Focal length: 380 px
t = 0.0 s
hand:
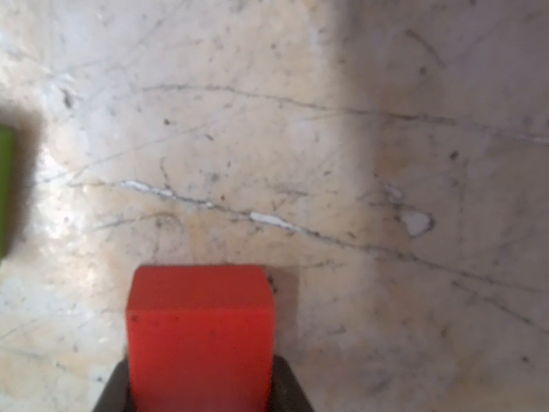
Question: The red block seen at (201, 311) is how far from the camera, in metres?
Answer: 0.077 m

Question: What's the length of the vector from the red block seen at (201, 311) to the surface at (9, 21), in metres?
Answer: 0.065 m

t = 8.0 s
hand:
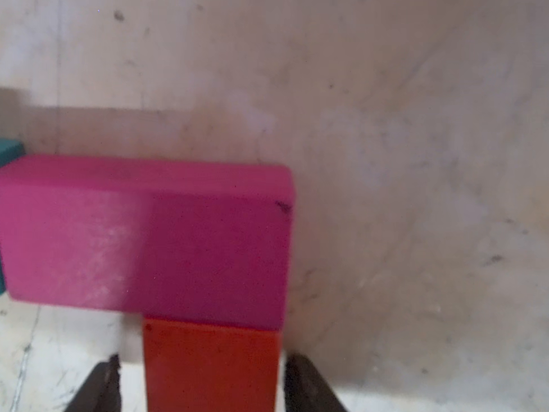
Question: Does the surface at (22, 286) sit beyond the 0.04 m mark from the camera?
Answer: yep

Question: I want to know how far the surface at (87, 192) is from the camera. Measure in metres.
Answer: 0.068 m

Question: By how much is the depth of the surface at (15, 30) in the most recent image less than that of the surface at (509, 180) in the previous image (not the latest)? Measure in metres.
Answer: 0.027 m

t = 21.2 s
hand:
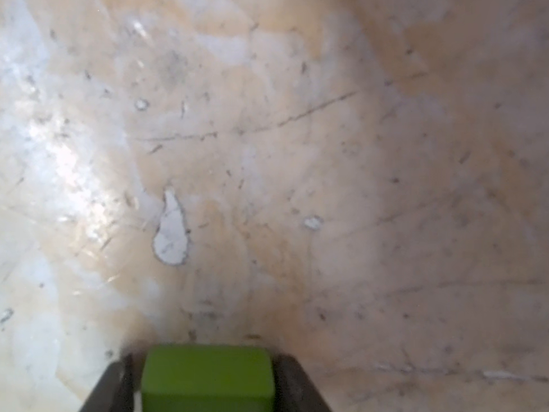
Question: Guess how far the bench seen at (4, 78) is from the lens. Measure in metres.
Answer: 0.070 m

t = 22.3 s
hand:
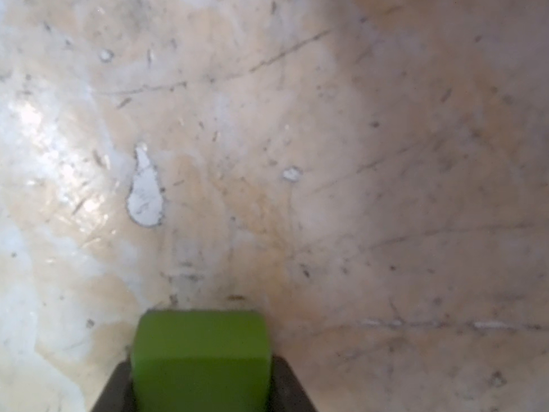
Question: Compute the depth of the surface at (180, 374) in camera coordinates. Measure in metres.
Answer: 0.083 m

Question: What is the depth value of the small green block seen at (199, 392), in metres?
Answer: 0.085 m

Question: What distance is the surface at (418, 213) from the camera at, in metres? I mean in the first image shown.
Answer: 0.095 m

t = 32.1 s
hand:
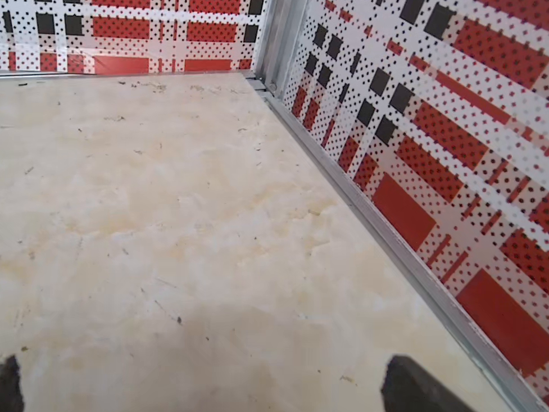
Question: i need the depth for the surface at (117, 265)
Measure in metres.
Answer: 0.244 m

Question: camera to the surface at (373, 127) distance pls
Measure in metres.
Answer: 0.404 m

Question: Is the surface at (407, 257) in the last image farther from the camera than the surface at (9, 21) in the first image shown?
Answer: yep

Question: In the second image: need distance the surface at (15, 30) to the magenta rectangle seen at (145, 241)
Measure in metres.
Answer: 0.051 m

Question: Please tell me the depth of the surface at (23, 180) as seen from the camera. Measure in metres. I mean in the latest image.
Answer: 0.270 m

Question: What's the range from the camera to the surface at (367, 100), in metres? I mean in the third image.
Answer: 0.086 m

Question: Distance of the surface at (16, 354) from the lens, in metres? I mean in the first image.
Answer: 0.086 m

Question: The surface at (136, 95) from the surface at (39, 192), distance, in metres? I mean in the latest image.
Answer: 0.192 m

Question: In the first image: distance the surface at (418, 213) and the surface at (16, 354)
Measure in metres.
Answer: 0.102 m

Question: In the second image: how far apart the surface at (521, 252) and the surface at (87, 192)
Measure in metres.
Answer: 0.091 m

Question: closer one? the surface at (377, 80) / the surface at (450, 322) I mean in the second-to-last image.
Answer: the surface at (377, 80)

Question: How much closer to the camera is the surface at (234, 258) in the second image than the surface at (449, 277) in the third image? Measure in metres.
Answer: 0.027 m

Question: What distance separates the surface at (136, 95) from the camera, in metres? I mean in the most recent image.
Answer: 0.420 m

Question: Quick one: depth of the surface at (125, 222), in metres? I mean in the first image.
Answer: 0.080 m

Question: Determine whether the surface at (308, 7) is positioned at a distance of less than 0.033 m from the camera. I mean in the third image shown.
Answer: nope

